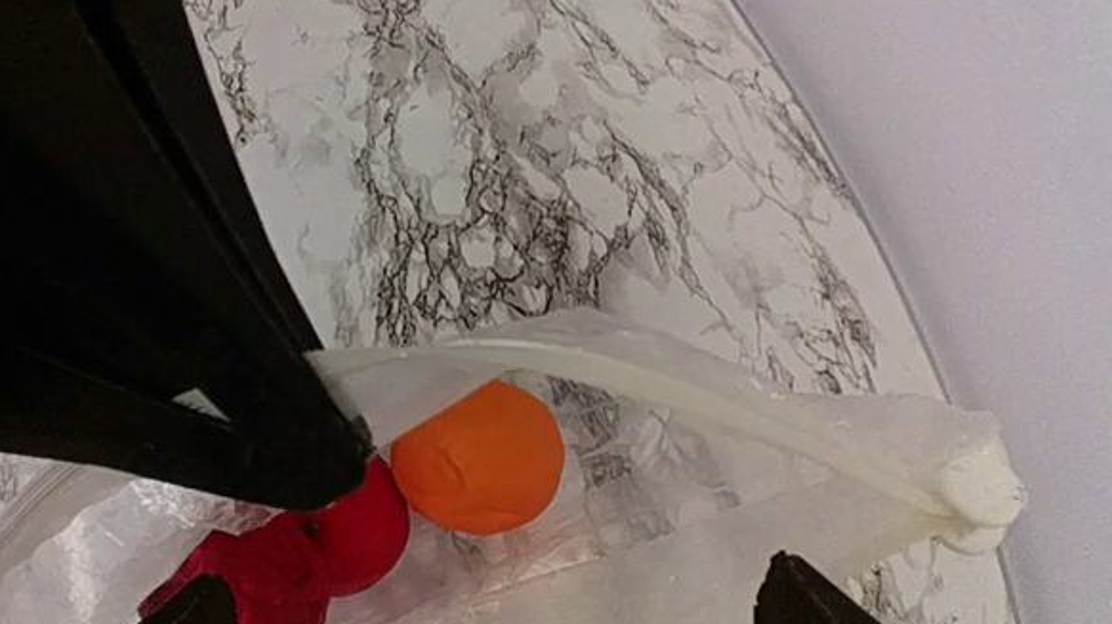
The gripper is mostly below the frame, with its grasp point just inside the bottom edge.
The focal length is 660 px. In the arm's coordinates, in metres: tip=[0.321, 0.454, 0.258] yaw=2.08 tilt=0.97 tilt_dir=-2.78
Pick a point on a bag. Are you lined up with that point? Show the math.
Bag: pixel (712, 516)
Where the gripper would land, going straight down: (393, 613)
Gap right in the picture ≈ 0.182 m
Gap up in the picture ≈ 0.049 m
Picture right, in the arm's axes = (cos(yaw), sin(yaw)) = (cos(2.08), sin(2.08)) = (-0.487, 0.873)
Picture up, in the arm's axes = (-sin(yaw), cos(yaw)) = (-0.873, -0.487)
Move = gap right × picture right + gap up × picture up = 0.182 × (-0.487, 0.873) + 0.049 × (-0.873, -0.487) = (-0.131, 0.135) m
New position = tip + move = (0.321, 0.454) + (-0.131, 0.135) = (0.190, 0.589) m
Distance to move = √((-0.131)² + 0.135²) = 0.188 m
Lined up (within 0.02 m)? 0.188 ≥ 0.02, so no
